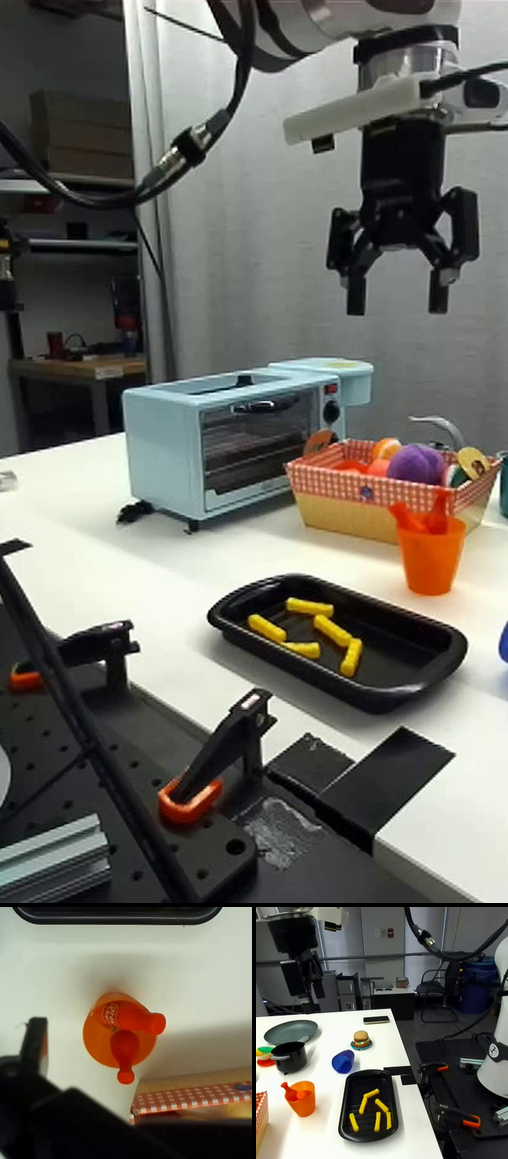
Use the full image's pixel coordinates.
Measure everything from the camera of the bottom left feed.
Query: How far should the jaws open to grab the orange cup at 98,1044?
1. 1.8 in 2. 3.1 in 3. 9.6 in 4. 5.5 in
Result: 2.
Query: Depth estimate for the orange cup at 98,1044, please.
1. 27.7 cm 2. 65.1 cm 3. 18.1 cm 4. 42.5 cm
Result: 4.
